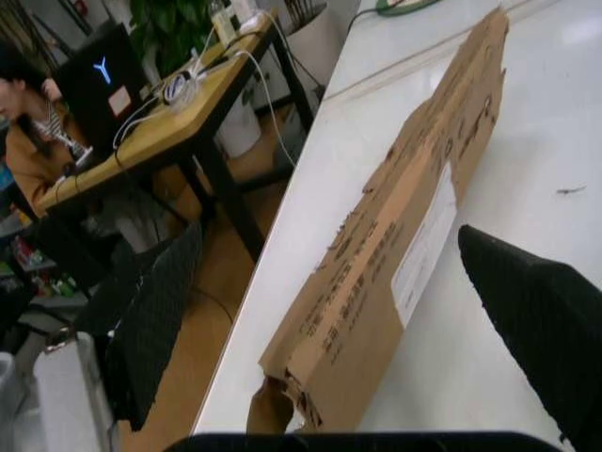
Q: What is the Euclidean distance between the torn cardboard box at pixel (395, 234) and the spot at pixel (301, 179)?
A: 8 inches
